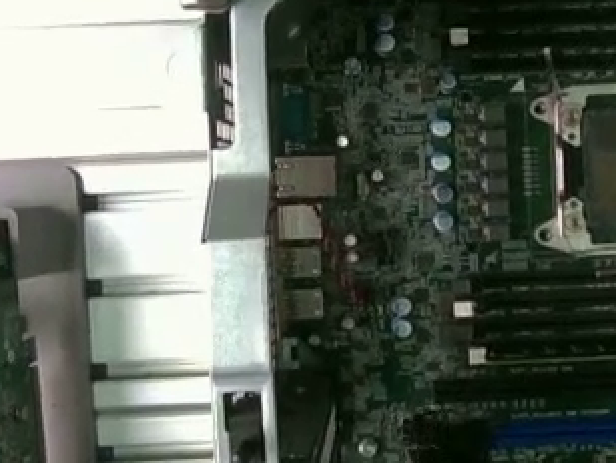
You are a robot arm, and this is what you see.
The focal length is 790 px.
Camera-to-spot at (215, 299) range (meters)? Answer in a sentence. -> The camera is separated from the spot at (215, 299) by 0.206 metres.
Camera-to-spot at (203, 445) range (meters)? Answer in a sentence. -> The camera is separated from the spot at (203, 445) by 0.382 metres.
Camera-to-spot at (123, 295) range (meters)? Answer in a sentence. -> The camera is separated from the spot at (123, 295) by 0.383 metres.
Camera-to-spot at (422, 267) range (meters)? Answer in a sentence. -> The camera is separated from the spot at (422, 267) by 0.348 metres.
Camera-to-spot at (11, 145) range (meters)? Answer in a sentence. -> The camera is separated from the spot at (11, 145) by 0.386 metres.
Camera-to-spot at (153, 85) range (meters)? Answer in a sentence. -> The camera is separated from the spot at (153, 85) by 0.376 metres.
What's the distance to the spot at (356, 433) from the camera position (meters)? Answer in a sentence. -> The estimated depth of the spot at (356, 433) from the camera is 0.356 metres.
